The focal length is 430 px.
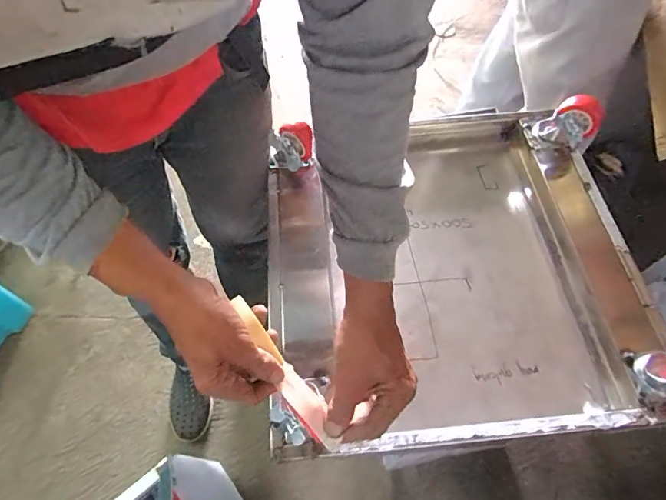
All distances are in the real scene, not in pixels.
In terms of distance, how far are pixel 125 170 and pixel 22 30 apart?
17.65 inches

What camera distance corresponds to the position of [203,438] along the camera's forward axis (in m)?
1.005

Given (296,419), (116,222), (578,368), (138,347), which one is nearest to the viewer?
(116,222)

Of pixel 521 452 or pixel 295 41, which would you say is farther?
pixel 521 452

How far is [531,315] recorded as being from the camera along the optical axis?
580 millimetres

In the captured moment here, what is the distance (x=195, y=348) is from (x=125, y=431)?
920 mm

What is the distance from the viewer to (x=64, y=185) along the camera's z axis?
0.348 metres

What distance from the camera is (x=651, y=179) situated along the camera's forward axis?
3.471 feet

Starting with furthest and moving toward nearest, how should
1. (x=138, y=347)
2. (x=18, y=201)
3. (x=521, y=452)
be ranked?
(x=138, y=347), (x=521, y=452), (x=18, y=201)

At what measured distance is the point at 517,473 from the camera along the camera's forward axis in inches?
37.70

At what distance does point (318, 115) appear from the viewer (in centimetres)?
38.8

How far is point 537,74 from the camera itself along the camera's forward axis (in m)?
0.822

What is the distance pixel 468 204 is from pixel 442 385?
0.289m

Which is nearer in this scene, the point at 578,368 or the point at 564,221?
the point at 578,368

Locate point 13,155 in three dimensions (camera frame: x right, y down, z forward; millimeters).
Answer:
(-247, -73, 332)

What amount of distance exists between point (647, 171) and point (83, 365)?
1.532 meters

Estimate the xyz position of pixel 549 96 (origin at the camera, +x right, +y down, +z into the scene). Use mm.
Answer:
(412, -291, 818)

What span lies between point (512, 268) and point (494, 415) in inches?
8.29

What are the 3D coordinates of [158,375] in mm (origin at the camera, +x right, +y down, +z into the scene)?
(-473, 341, 1167)

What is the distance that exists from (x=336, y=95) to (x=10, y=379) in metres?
1.189

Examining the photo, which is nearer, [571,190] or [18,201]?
[18,201]

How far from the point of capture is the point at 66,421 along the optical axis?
1.092 m

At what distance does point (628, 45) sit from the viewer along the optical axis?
72.4 cm
